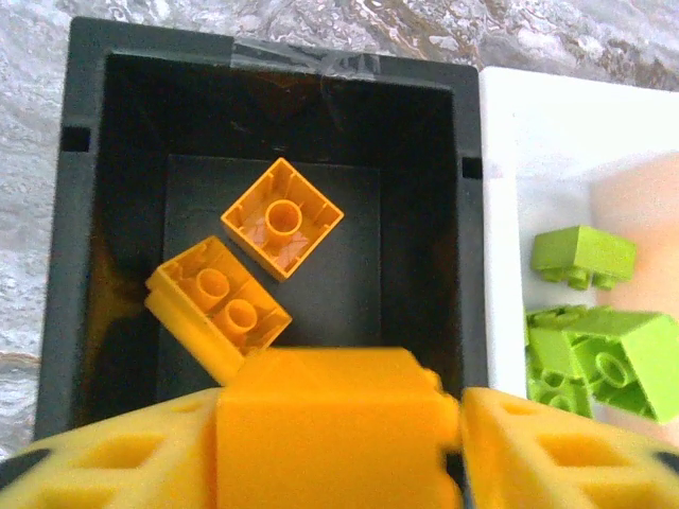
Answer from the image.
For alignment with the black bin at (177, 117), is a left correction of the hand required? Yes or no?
yes
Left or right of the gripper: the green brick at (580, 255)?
My answer: right.
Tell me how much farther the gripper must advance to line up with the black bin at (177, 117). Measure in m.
About 0.082 m along the axis.
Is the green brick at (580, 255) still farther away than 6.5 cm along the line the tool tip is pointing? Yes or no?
yes
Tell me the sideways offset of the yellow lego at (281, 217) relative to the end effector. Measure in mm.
Roughly 26 mm to the left.
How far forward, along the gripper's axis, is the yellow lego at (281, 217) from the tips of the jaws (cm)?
About 7.7 cm.
